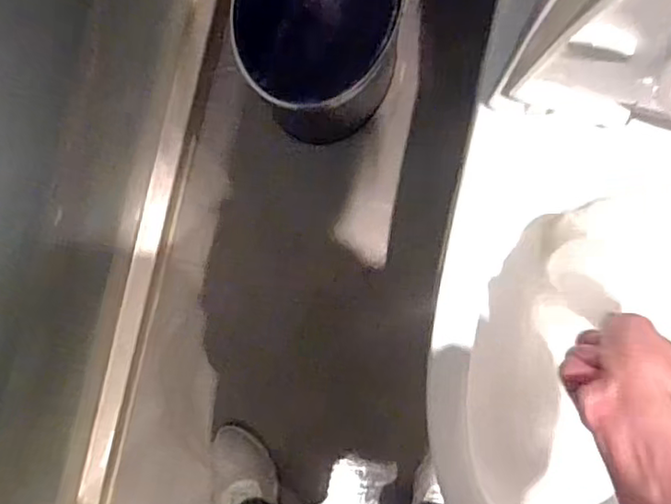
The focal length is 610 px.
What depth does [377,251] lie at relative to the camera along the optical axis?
974mm

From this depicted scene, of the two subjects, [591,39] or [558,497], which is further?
[558,497]

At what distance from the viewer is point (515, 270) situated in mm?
737

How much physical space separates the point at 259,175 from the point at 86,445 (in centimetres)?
49.9

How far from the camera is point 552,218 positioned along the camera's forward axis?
2.378ft

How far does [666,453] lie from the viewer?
38.2cm

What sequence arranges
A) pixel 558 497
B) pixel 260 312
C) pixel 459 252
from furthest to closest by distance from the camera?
pixel 260 312, pixel 558 497, pixel 459 252

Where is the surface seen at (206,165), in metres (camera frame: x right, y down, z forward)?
(-0.205, -0.139, 0.980)

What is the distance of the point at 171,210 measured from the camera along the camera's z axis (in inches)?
37.67

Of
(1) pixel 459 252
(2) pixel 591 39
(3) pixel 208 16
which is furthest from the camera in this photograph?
(3) pixel 208 16

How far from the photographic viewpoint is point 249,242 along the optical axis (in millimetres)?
1000

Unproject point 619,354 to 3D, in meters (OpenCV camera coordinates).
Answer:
(0.202, 0.072, 0.435)

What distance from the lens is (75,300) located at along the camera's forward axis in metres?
0.917

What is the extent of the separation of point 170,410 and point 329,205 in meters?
0.411

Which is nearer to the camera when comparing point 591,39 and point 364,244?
point 591,39

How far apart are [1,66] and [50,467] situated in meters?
0.666

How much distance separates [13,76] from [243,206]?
444 mm

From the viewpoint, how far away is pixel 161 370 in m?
0.983

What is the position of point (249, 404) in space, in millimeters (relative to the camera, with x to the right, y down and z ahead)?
(-139, 249, 1014)

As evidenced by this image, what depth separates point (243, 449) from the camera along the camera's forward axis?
99.3 centimetres

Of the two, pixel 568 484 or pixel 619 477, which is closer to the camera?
pixel 619 477

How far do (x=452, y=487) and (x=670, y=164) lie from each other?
1.377 feet

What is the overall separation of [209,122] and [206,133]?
18mm
